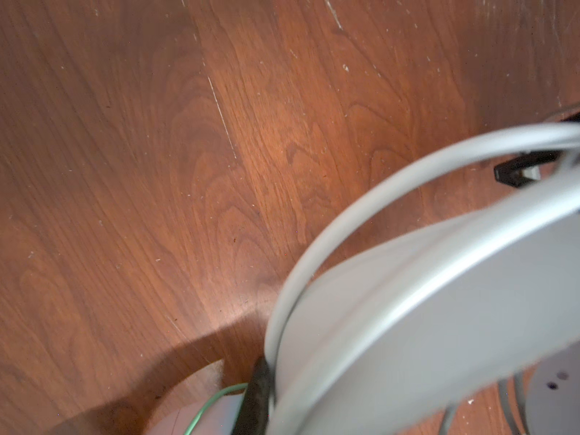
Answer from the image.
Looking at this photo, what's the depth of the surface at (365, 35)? Approx. 20.1 centimeters
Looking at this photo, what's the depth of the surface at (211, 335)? Approx. 19.0 centimeters
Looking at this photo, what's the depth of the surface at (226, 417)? Approx. 15.5 centimeters
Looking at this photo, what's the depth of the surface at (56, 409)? Approx. 16.1 centimeters
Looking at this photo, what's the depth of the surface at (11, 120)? Approx. 13.7 centimeters
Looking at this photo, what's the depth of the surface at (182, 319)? Approx. 18.2 centimeters
